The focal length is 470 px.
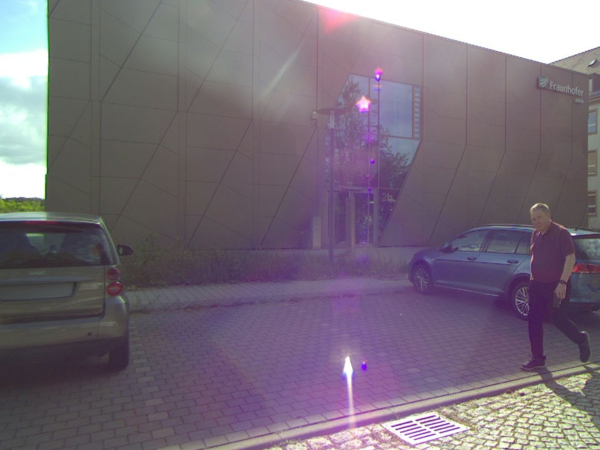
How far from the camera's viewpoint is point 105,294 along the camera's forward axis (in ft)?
16.5

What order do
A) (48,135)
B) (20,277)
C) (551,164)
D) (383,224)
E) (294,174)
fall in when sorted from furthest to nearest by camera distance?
(551,164)
(383,224)
(294,174)
(48,135)
(20,277)

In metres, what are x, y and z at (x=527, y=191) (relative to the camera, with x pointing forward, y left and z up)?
(24.82, -12.59, 1.77)

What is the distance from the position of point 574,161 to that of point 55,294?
28818 mm

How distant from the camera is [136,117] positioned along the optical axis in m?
17.4

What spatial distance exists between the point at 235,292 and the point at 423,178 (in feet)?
48.9

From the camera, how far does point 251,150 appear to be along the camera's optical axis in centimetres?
1895

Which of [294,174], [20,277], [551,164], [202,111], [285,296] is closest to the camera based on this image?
[20,277]

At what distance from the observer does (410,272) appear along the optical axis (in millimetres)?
9913

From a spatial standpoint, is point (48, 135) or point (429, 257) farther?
point (48, 135)

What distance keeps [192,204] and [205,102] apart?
3.69m

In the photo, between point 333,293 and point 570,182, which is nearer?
point 333,293

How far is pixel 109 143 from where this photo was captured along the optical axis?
1712cm

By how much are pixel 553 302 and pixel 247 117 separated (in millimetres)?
15627

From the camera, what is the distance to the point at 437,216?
885 inches

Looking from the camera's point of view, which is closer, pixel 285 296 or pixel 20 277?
pixel 20 277

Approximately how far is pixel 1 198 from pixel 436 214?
263 ft

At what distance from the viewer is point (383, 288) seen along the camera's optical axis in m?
9.85

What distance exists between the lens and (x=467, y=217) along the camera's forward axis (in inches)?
913

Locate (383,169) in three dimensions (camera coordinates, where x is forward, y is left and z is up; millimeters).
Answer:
(46058, -8307, 5221)

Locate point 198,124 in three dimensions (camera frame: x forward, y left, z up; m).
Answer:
(18.20, 3.68, 3.60)

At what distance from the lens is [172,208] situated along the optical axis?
1789 cm

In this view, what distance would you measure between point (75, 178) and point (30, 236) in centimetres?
1292
